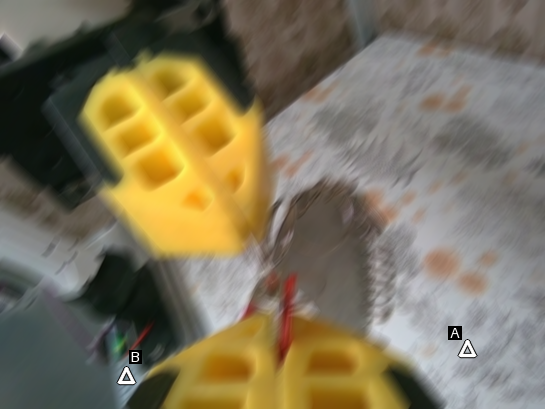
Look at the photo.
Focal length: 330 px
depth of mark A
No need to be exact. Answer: 36 cm
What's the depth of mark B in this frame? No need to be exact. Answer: 51 cm
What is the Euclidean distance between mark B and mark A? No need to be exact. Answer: 48 cm
